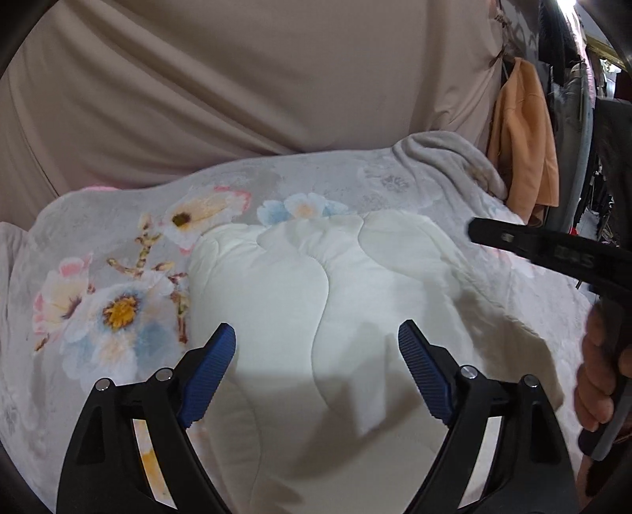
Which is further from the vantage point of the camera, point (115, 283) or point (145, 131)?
point (145, 131)

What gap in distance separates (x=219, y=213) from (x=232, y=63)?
0.30 m

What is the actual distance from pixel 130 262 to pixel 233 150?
32.6 cm

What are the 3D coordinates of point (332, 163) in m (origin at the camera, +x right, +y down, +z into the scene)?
(0.044, -0.221, 0.526)

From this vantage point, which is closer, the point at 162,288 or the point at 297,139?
the point at 162,288

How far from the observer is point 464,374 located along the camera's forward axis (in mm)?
64

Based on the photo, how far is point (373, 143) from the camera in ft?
1.92

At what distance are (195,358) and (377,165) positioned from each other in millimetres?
571

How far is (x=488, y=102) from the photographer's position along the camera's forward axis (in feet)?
1.51

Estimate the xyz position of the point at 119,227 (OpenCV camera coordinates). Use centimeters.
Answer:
(-36.4, -6.1, 34.7)

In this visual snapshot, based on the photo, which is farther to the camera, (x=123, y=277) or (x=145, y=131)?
(x=145, y=131)

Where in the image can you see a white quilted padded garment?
[316, 285]

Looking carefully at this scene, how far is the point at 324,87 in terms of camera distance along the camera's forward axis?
0.43 meters

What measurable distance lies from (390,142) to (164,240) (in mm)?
596

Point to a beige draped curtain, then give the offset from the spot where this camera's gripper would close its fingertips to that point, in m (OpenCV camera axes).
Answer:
(245, 79), offset (-0.132, -0.385, 0.234)

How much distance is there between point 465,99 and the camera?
0.46 metres

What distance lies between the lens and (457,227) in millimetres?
423

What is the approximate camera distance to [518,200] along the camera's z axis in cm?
48.6

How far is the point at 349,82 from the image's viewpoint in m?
0.43
